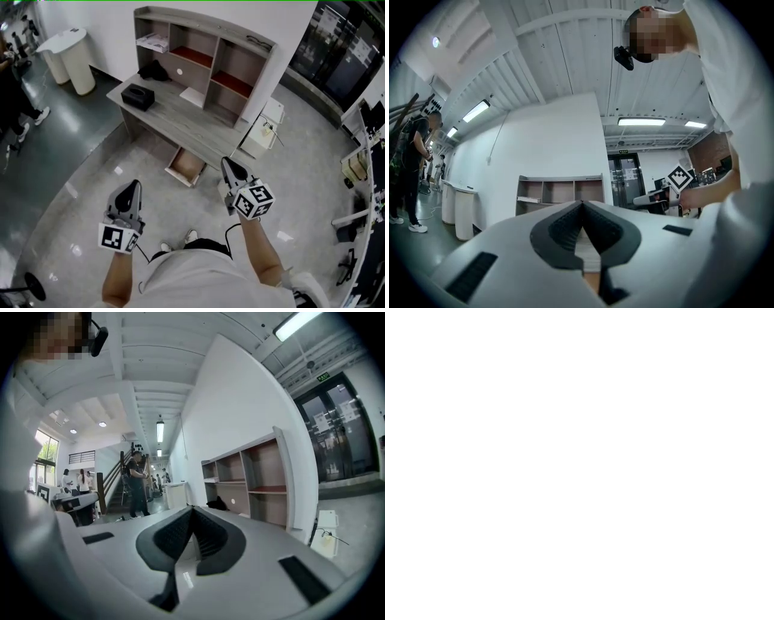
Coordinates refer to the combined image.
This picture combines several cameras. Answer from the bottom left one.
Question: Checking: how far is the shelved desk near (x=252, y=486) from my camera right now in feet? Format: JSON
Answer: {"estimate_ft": 1.8}

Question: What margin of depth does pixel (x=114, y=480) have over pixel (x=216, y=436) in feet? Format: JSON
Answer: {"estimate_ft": 6.7}

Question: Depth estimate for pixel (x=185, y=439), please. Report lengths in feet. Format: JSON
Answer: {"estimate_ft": 7.1}

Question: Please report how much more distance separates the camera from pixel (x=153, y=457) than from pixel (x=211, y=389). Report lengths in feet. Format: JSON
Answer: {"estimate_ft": 12.1}

